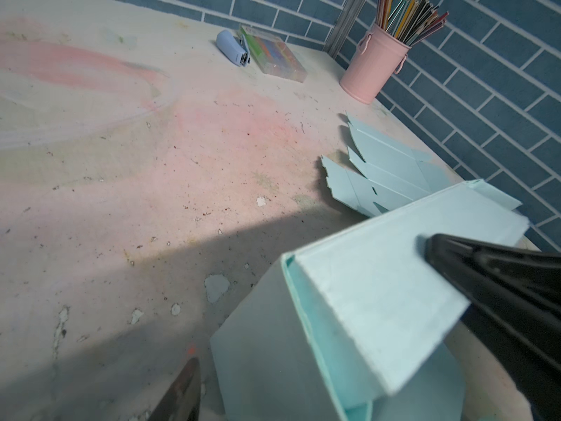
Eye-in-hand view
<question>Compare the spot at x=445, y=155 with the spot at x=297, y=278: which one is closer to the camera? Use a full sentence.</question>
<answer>Between the spot at x=445, y=155 and the spot at x=297, y=278, the lens is nearest to the spot at x=297, y=278.</answer>
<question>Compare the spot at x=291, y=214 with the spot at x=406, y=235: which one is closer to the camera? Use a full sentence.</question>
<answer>Between the spot at x=291, y=214 and the spot at x=406, y=235, the lens is nearest to the spot at x=406, y=235.</answer>
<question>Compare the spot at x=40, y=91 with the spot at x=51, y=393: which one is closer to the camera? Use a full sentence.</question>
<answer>Between the spot at x=40, y=91 and the spot at x=51, y=393, the lens is nearest to the spot at x=51, y=393.</answer>
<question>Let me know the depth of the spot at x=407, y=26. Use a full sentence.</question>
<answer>The distance from the camera to the spot at x=407, y=26 is 510 millimetres.</answer>
